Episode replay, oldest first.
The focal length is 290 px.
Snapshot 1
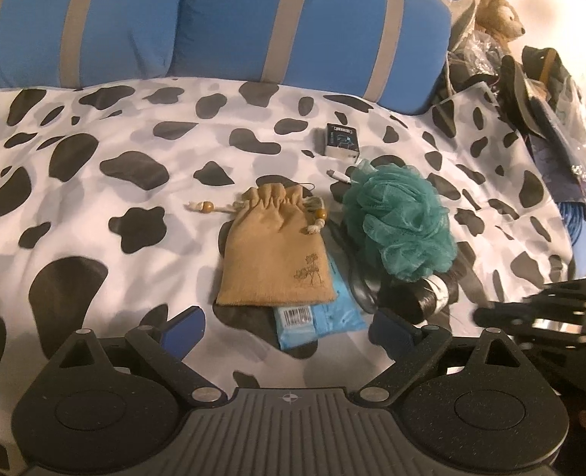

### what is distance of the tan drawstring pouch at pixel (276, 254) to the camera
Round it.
25 cm

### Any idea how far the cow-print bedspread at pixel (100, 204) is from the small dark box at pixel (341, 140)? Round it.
33 cm

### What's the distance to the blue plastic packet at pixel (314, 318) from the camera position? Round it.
23 cm

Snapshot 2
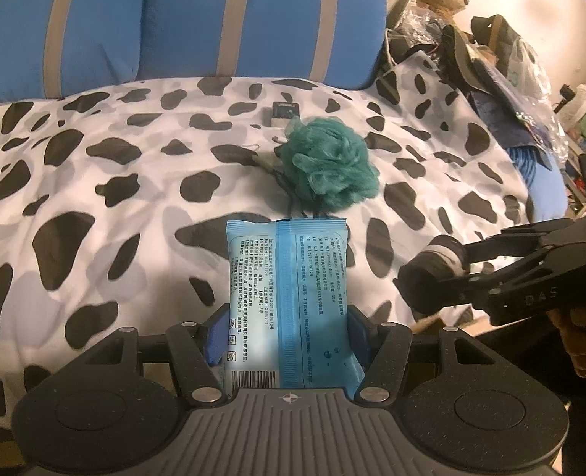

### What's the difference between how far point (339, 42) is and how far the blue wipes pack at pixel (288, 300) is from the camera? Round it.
43 cm

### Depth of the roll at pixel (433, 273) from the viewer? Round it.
18 cm

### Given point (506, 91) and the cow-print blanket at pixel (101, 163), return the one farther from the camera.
point (506, 91)

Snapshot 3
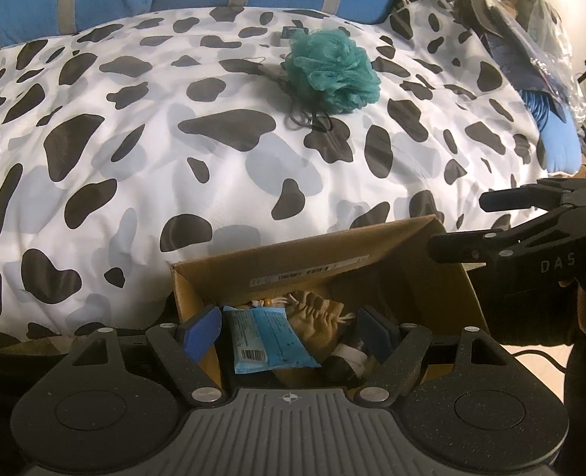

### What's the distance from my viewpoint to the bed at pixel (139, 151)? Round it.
24 cm

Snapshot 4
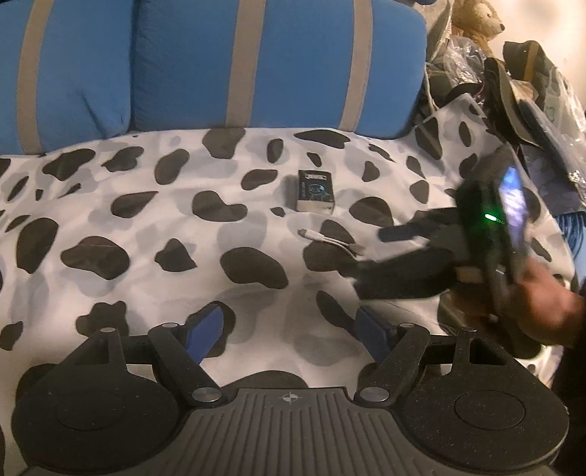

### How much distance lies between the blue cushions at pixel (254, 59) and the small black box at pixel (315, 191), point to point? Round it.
26 cm

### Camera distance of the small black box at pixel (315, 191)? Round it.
39 cm

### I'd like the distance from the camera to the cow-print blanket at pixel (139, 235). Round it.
30 cm

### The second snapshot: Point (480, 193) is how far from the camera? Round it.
48 cm

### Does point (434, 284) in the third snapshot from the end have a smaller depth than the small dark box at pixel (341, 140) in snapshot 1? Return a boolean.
true

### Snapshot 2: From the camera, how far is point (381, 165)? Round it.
44 cm

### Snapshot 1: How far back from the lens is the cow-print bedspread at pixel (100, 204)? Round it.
24 cm

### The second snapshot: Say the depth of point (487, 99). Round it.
53 cm

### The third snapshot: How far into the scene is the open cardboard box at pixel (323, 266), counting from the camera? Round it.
28 cm

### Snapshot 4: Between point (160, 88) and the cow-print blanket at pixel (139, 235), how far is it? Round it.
27 cm

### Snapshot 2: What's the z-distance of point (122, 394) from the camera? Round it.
5 cm

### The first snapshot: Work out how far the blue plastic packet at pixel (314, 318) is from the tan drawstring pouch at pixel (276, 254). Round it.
6 cm

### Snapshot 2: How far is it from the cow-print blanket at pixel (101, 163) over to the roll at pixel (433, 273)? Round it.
40 cm

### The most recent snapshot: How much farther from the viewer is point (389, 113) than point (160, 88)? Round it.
15 cm

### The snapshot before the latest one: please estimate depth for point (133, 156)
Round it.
23 cm

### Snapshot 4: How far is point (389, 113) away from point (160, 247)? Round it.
52 cm

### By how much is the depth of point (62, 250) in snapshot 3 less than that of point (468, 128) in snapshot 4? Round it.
31 cm

